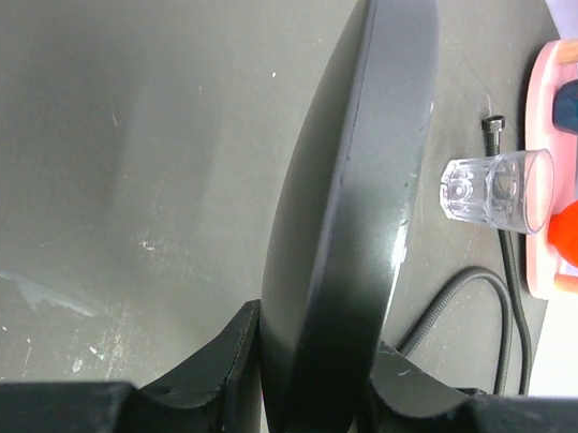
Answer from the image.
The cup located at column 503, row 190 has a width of 2.8 in.
